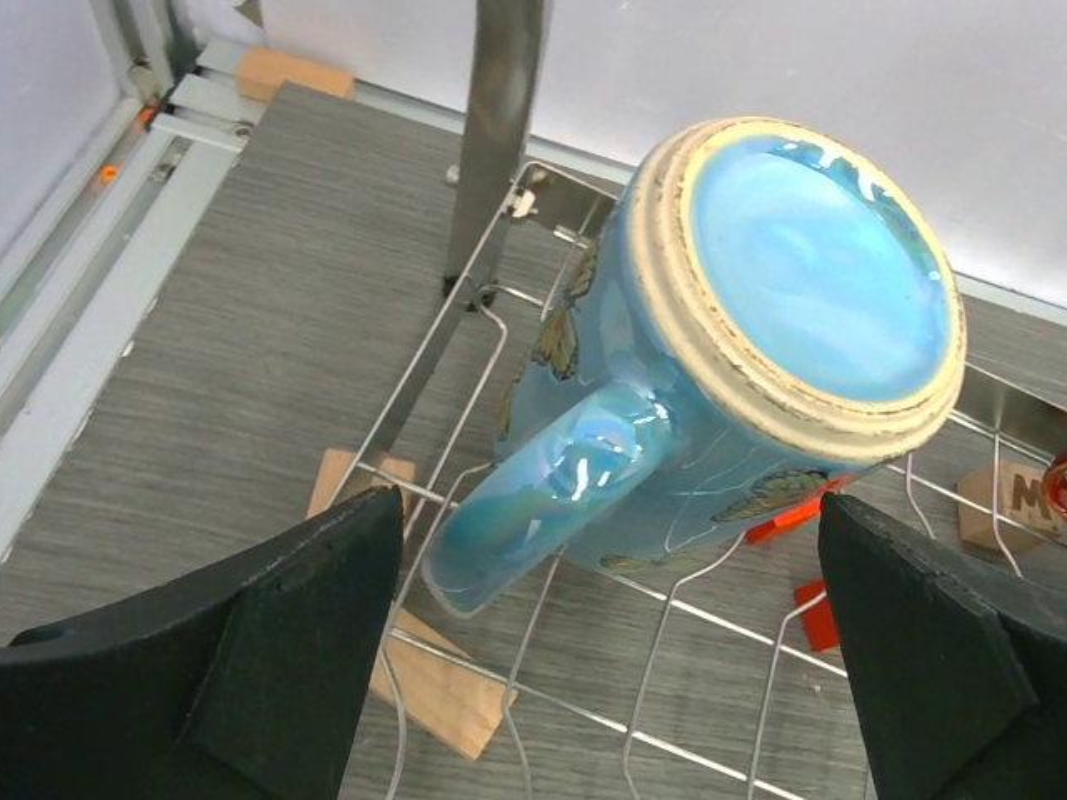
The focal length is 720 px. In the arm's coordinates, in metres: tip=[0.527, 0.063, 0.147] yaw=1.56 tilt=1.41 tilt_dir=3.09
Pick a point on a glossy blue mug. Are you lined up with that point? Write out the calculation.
Glossy blue mug: at (747, 349)
Going straight down, the gripper lands at: (606, 490)
Offset right in the picture ≈ 0.015 m
Offset up in the picture ≈ 0.011 m
Picture right, in the arm's axes = (cos(yaw), sin(yaw)) = (cos(1.56), sin(1.56)) = (0.011, 1.000)
Picture up, in the arm's axes = (-sin(yaw), cos(yaw)) = (-1.000, 0.011)
Move = offset right × picture right + offset up × picture up = 0.015 × (0.011, 1.000) + 0.011 × (-1.000, 0.011) = (-0.011, 0.015) m
New position = tip + move = (0.527, 0.063) + (-0.011, 0.015) = (0.516, 0.078) m
Distance to move = √((-0.011)² + 0.015²) = 0.019 m
Lined up (within 0.02 m)? 0.019 < 0.02, so yes
